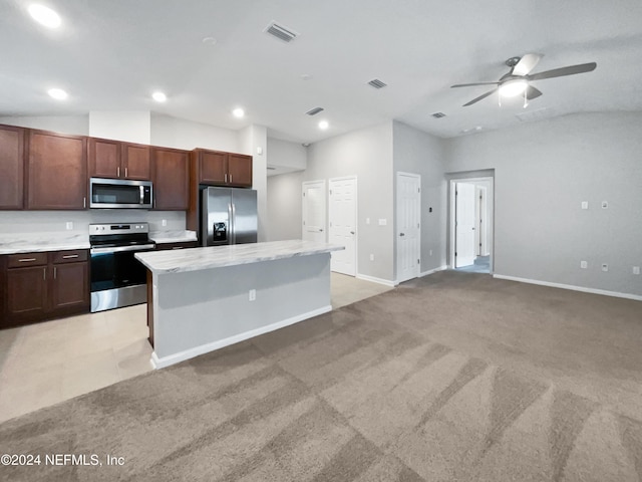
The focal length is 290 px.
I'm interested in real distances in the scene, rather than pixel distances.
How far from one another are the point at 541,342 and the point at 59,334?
5059 millimetres

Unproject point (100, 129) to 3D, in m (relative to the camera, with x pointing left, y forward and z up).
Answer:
(3.19, 4.18, 1.62)

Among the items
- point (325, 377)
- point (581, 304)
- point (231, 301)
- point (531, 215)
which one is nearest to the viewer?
point (325, 377)

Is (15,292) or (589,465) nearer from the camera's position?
(589,465)

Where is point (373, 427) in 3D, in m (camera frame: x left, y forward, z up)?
(-0.33, 1.78, -1.15)

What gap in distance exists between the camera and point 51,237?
3.91 m

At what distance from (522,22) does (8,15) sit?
13.3ft

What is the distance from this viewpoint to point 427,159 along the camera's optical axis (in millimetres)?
6000

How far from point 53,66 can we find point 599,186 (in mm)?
7469

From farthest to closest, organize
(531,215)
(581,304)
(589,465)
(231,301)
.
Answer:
(531,215) → (581,304) → (231,301) → (589,465)

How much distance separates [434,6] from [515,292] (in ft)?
14.3

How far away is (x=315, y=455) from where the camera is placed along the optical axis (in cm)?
157

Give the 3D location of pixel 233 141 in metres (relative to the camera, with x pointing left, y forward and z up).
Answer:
(1.69, 5.55, 1.92)

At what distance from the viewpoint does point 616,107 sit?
4324 mm

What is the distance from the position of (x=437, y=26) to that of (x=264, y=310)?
314 cm

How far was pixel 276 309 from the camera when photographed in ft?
10.7

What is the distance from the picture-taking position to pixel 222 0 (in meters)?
2.15

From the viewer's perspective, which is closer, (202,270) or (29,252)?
(202,270)

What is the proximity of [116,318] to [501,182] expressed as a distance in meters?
6.79

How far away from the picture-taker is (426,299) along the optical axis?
440 centimetres

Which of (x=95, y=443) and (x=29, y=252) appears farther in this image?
(x=29, y=252)

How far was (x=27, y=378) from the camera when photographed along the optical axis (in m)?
2.30

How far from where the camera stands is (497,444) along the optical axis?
1651mm
